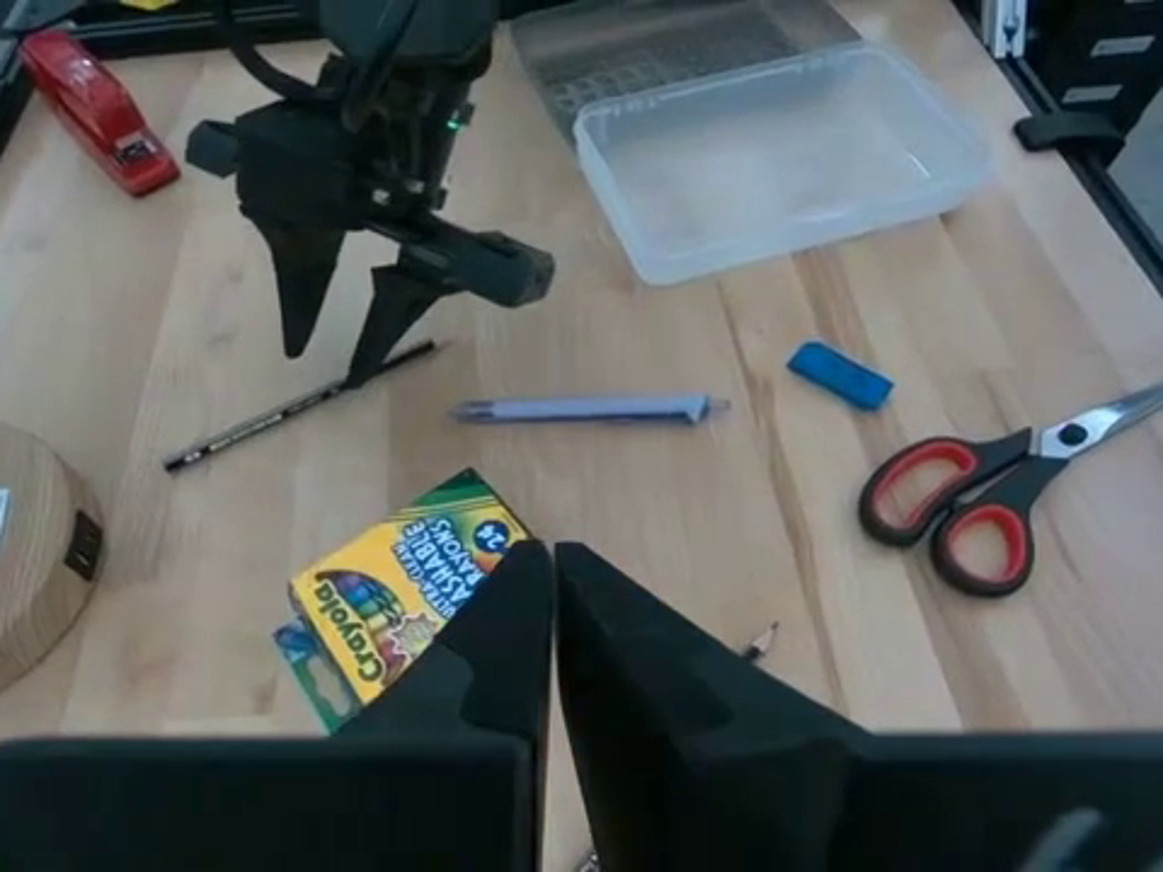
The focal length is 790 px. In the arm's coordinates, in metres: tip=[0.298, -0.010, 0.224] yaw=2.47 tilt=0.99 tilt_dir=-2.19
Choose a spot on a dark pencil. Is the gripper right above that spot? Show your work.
Dark pencil: at (289, 410)
Going straight down, the gripper lands at: (552, 856)
Gap right in the image: about -0.129 m
Gap up in the image: about 0.213 m
Image right, in the arm's axes = (cos(yaw), sin(yaw)) = (cos(2.47), sin(2.47)) = (-0.783, 0.622)
Image up, in the arm's axes = (-sin(yaw), cos(yaw)) = (-0.622, -0.783)
Move = gap right * image right + gap up * image up = -0.129 * (-0.783, 0.622) + 0.213 * (-0.622, -0.783) = (-0.031, -0.247) m
Target = tip + move = (0.298, -0.010) + (-0.031, -0.247) = (0.267, -0.257) m
Distance to move = sqrt((-0.031)^2 + (-0.247)^2) = 0.249 m
Lined up (within 0.02 m)? 0.249 >= 0.02, so no
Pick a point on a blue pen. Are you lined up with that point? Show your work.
Blue pen: at (677, 408)
Going straight down, the gripper lands at: (552, 856)
Gap right in the image: about 0.072 m
Gap up in the image: about 0.199 m
Image right, in the arm's axes = (cos(yaw), sin(yaw)) = (cos(2.47), sin(2.47)) = (-0.783, 0.622)
Image up, in the arm's axes = (-sin(yaw), cos(yaw)) = (-0.622, -0.783)
Move = gap right * image right + gap up * image up = 0.072 * (-0.783, 0.622) + 0.199 * (-0.622, -0.783) = (-0.180, -0.111) m
Target = tip + move = (0.298, -0.010) + (-0.180, -0.111) = (0.118, -0.121) m
Distance to move = sqrt((-0.180)^2 + (-0.111)^2) = 0.211 m
Lined up (within 0.02 m)? 0.211 >= 0.02, so no
